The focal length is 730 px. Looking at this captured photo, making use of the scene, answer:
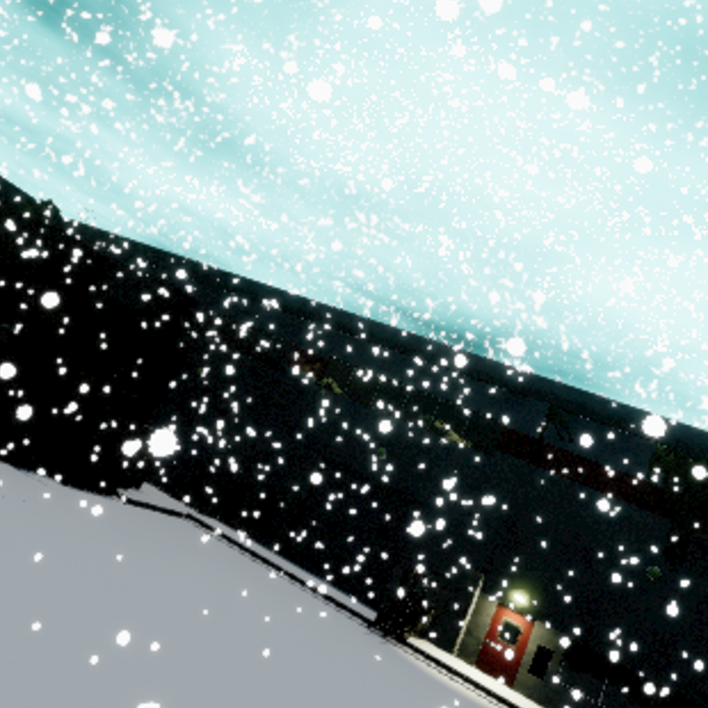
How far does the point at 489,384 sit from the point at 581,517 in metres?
6.31

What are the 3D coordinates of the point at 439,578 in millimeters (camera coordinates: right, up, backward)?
(3362, -8449, -29245)

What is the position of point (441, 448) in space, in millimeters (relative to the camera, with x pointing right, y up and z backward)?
(3713, -3778, -30898)

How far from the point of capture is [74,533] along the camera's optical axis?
20.5 metres

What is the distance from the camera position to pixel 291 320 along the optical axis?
3631 cm

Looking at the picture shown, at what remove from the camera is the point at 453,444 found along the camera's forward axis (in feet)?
101

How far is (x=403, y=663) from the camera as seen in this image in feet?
79.1

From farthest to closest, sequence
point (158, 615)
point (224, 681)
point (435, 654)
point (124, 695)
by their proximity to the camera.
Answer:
point (435, 654) > point (158, 615) > point (224, 681) > point (124, 695)

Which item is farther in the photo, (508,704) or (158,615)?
(508,704)

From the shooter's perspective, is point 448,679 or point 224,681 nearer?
point 224,681

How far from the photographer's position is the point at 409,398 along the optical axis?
106 ft

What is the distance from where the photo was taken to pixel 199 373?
122 feet

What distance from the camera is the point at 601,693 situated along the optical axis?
25854 millimetres

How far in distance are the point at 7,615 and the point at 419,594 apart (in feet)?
59.0

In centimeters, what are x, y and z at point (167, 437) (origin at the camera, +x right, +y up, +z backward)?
(-89, -38, -365)

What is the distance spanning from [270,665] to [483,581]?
1325 centimetres

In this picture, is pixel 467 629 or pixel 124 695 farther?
pixel 467 629

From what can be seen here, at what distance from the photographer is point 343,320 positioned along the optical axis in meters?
34.8

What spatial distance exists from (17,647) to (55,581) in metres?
4.06

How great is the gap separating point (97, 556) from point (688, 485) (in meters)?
19.7

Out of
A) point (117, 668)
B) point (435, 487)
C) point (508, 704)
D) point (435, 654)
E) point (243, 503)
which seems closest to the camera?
point (117, 668)

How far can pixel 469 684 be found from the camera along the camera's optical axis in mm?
25310

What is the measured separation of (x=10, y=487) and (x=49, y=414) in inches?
179
